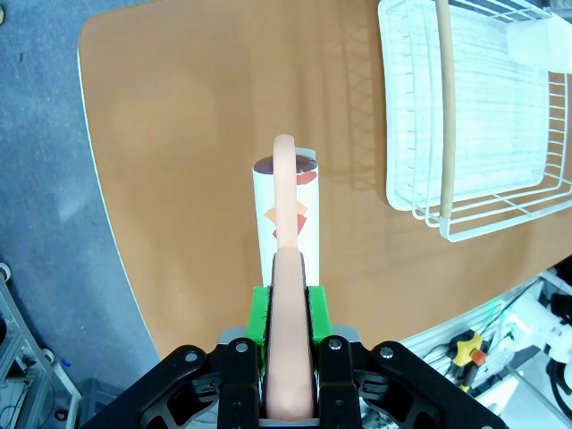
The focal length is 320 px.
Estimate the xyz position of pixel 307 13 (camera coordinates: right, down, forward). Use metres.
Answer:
(0.028, -0.256, 0.346)

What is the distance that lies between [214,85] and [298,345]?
0.323 metres

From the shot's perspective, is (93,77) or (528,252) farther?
(528,252)

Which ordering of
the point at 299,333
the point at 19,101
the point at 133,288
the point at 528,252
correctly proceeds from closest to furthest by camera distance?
the point at 299,333 < the point at 133,288 < the point at 528,252 < the point at 19,101

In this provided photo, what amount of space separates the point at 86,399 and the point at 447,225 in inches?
76.41

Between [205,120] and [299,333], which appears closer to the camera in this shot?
[299,333]

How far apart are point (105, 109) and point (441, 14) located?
0.388 meters

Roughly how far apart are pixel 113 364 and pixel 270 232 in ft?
5.406

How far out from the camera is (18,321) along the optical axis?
3.708 feet

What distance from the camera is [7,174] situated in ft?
3.218

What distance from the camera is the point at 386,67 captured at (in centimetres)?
38.9

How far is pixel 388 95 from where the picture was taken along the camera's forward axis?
40.2cm

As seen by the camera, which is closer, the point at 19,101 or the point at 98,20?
the point at 98,20

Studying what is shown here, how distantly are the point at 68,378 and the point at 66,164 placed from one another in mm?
1176

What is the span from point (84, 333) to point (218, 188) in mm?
1394

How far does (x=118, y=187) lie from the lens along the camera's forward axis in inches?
14.19

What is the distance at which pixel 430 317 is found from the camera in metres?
0.577

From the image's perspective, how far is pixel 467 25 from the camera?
1.292 feet

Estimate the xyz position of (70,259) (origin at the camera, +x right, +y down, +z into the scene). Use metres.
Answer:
(-0.921, 0.169, 1.172)

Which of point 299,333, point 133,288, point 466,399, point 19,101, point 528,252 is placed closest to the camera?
point 466,399

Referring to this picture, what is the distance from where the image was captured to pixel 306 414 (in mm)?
93

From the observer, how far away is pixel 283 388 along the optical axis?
0.100 m

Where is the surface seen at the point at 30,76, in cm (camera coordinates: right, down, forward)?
(-99.0, -55.9, 89.0)
